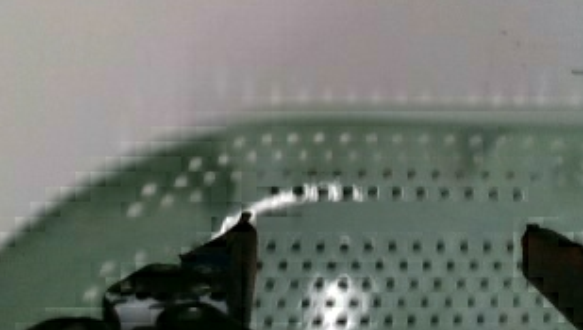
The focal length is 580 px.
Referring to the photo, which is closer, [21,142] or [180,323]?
[180,323]

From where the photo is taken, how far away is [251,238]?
15.5cm

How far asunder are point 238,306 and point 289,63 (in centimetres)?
10.0

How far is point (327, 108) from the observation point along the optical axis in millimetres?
200

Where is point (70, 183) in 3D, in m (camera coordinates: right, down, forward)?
(-0.075, 0.006, 0.197)

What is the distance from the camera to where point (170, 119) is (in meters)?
0.197

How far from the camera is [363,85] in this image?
7.89 inches

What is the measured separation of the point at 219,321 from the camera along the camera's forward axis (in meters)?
0.102

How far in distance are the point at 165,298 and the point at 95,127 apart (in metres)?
0.103

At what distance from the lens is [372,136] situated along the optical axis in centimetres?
20.3

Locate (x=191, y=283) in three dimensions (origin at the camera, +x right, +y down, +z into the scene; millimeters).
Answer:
(-20, 24, 117)

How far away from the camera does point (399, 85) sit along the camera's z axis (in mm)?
201

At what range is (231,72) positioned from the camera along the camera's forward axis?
19.7cm

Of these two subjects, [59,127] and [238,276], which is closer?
[238,276]

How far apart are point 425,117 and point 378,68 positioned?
2.4 centimetres

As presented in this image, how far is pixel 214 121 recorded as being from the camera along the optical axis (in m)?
0.198

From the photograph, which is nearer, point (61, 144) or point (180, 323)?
point (180, 323)

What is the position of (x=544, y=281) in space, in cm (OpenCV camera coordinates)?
(6.7, 3.1, 16.0)

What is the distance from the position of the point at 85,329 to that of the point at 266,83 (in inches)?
4.65

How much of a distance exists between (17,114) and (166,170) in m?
0.054

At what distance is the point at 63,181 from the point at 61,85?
3.3 centimetres
